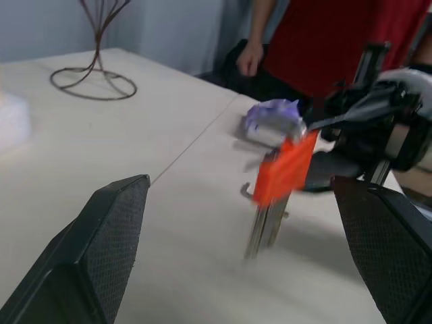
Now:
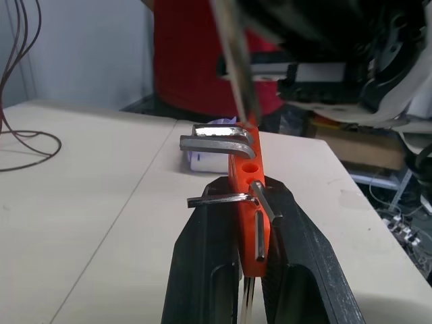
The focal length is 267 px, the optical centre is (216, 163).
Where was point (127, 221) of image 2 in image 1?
[186, 163]
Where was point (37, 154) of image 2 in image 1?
[117, 92]
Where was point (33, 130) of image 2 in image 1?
[115, 73]
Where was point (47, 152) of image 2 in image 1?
[125, 93]
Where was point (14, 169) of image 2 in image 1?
[98, 99]
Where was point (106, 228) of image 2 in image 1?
[167, 163]
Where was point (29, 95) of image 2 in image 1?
[110, 46]
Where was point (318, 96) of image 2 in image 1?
moved
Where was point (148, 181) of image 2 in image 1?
[206, 137]
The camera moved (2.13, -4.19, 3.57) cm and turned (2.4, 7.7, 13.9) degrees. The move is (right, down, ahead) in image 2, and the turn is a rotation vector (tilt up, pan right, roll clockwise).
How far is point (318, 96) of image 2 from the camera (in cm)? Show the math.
Match in image 1: it moved, so can't triangulate
Estimated depth ~ 11.6 cm
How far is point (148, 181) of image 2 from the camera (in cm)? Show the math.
Match in image 1: (206, 137)
Lens distortion: small
With the camera's turn undone = (206, 137) rotated by (-2.4, -7.7, -13.9) degrees = (165, 155)
Parallax in y = 155 - 181 = -26 px
Pixels from centre = 155 - 163 = -8 px
Depth = (focal length * move down - pixels from centre * move ahead) / parallax = (267 * (-4.19) - (-8) * 3.57) / (-26) = (-1118.73 - (-28.56)) / (-26) = -1090.17 / (-26) = 41.9 cm
